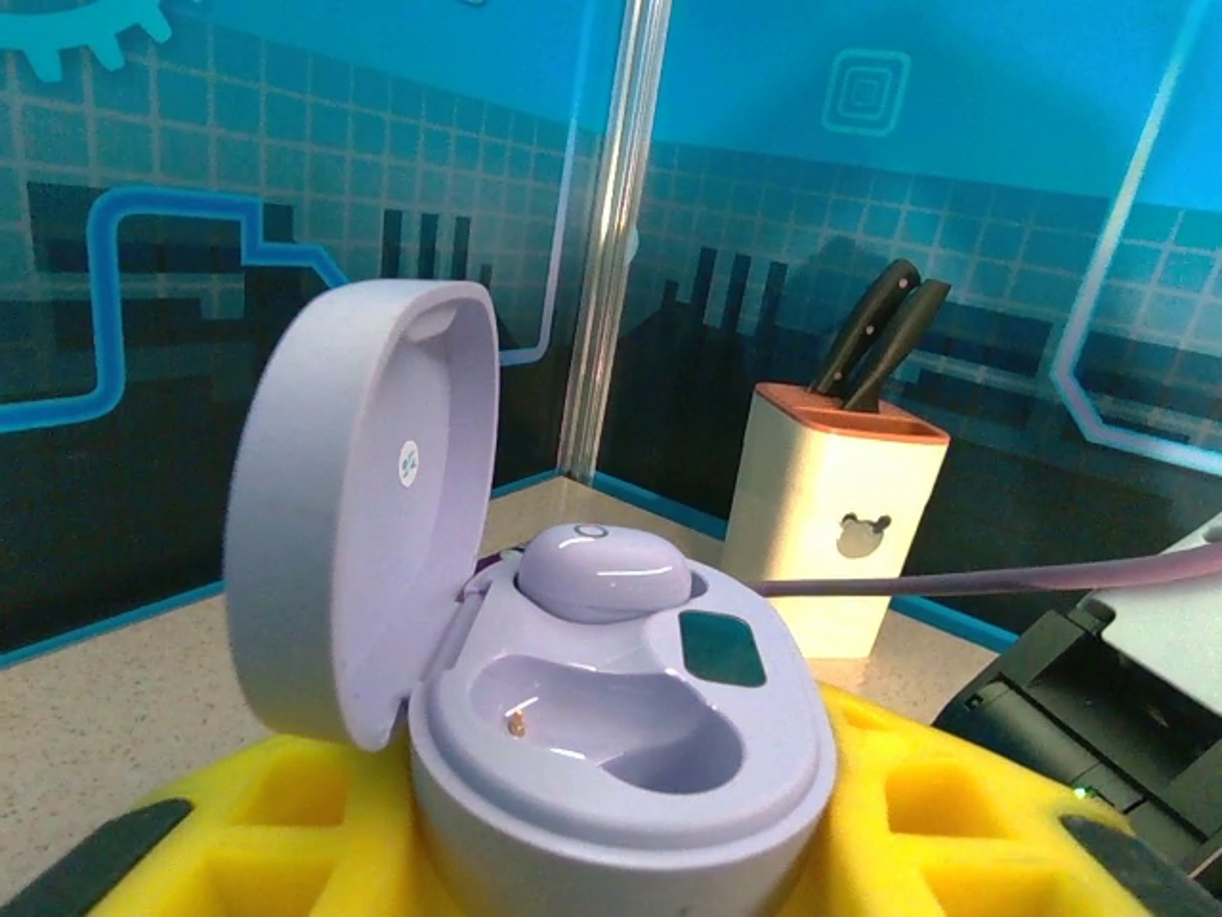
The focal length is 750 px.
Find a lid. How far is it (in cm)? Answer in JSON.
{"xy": [316, 635], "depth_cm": 4.9}
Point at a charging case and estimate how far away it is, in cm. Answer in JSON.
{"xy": [638, 765], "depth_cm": 6.6}
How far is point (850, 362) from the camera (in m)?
0.634
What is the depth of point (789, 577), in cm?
59.2
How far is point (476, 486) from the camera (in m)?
0.095
